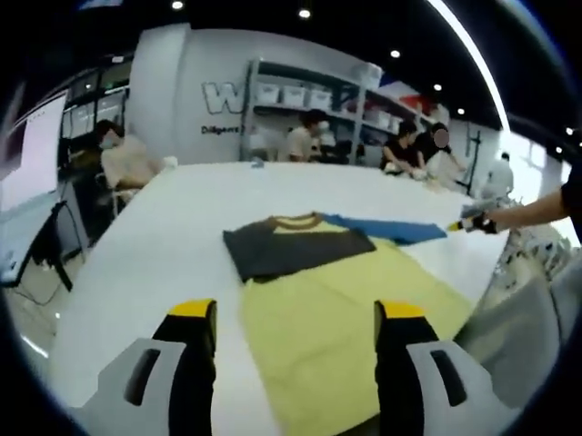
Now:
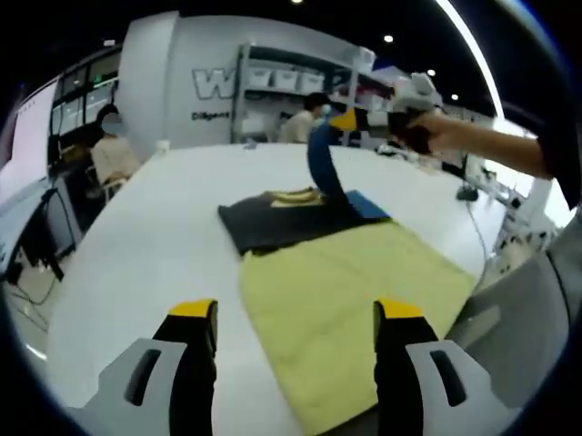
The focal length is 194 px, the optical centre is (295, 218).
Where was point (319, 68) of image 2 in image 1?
[327, 84]
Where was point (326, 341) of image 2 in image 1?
[317, 367]
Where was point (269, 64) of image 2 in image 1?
[278, 79]
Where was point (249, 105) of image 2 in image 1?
[258, 121]
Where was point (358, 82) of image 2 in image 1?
[366, 98]
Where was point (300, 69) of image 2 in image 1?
[308, 85]
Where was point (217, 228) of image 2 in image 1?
[221, 253]
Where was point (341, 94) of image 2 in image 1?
[349, 110]
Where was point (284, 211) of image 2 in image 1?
[286, 238]
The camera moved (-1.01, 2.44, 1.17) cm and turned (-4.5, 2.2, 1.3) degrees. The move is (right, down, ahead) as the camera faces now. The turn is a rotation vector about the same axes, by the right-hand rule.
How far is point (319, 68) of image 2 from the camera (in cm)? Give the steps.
Match in image 1: (327, 84)
Lens distortion: too large to triangulate
Estimated depth ≈ 231.9 cm
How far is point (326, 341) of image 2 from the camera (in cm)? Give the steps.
Match in image 1: (317, 367)
Lens distortion: too large to triangulate
Estimated depth ≈ 17.0 cm
